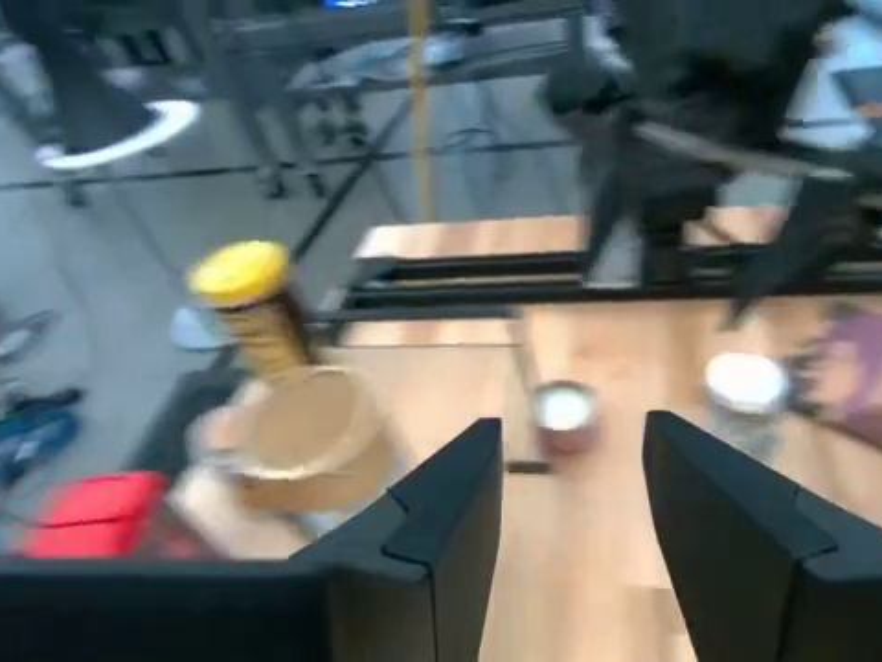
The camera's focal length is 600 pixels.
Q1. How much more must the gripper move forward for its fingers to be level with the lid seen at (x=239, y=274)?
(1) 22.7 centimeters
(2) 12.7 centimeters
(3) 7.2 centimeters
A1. (1)

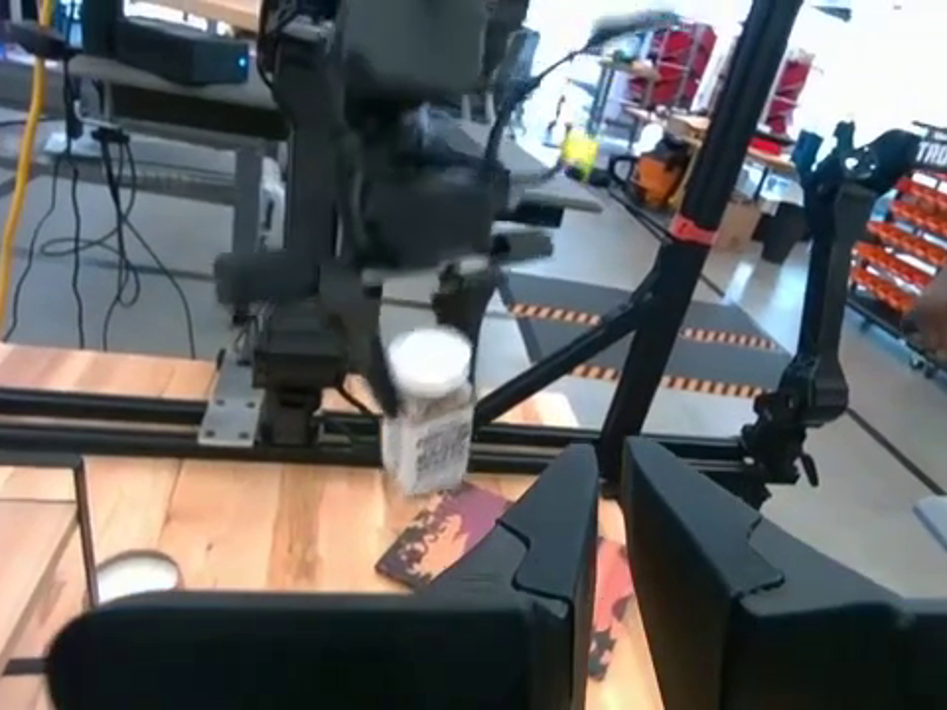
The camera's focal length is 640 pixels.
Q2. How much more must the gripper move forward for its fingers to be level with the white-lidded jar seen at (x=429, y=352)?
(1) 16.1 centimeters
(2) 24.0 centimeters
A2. (2)

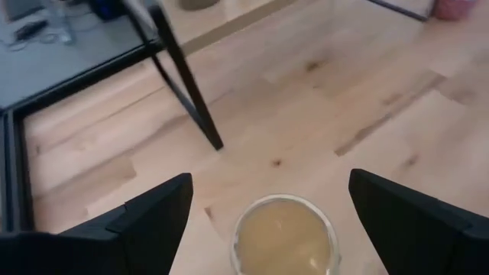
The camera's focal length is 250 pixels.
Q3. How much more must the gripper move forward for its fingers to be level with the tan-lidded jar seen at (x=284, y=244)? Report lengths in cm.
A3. 1.4 centimeters

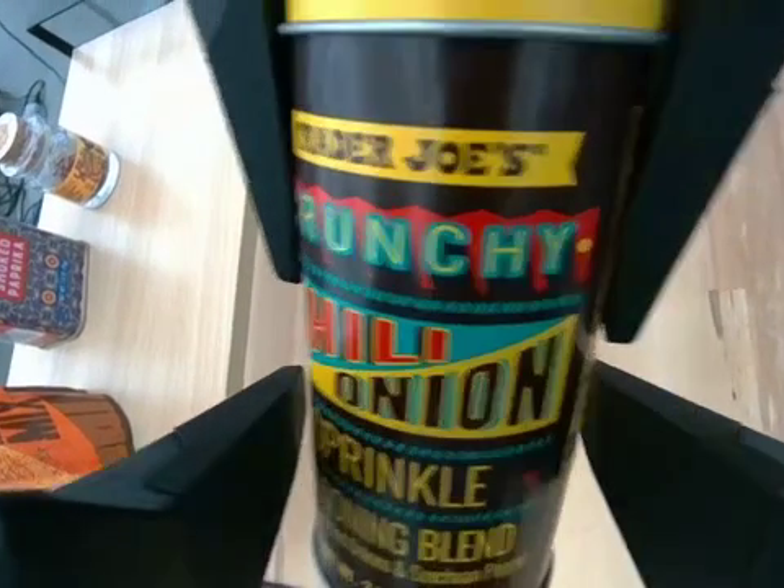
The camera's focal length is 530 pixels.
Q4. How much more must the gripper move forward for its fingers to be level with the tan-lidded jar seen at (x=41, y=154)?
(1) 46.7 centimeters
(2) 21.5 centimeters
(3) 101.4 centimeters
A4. (2)

